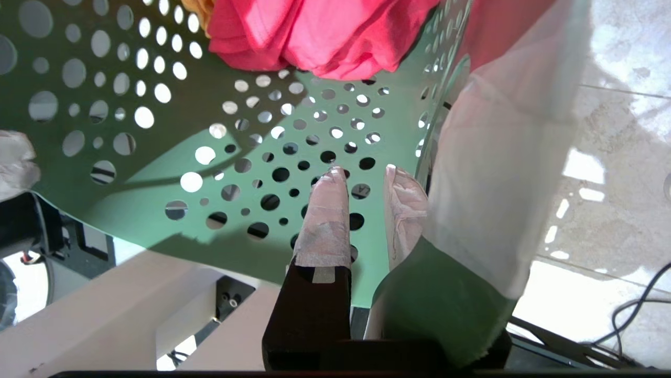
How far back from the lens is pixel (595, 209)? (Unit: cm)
60.1 cm.
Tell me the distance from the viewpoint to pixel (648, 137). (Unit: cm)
55.2 cm.
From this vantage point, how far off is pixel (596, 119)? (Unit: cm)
57.6 cm.
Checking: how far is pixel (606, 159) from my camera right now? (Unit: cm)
57.9 cm.
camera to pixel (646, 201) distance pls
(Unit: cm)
56.9 cm.
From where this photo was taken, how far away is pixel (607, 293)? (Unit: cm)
61.8 cm.
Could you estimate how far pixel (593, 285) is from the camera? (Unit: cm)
62.4 cm.
